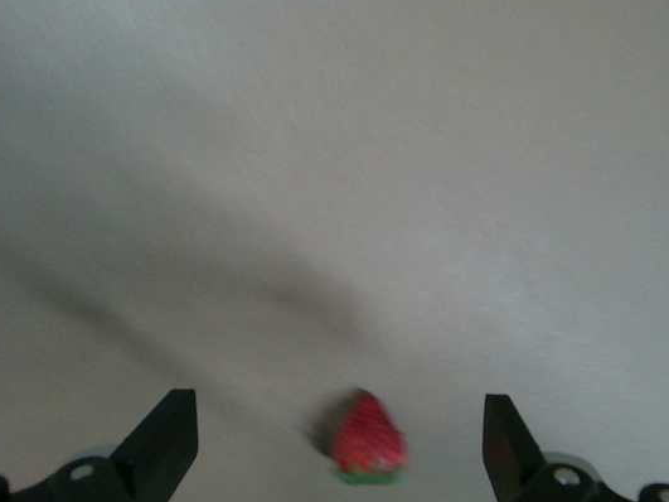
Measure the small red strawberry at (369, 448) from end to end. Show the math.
Actual size ~ 3.1 cm
Endpoints: (350, 482), (388, 417)
Size in pixels = sqrt((388 - 350)**2 + (482 - 417)**2) = 75 px
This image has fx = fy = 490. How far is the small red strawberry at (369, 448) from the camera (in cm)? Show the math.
Depth = focal length * actual size / size in pixels = 490 * 3.1 / 75 = 20.3 cm
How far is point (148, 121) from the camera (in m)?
0.199
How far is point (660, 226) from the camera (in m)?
0.240
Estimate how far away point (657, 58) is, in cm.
23.2
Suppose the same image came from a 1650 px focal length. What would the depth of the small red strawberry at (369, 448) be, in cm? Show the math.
Depth = focal length * actual size / size in pixels = 1650 * 3.1 / 75 = 68.2 cm
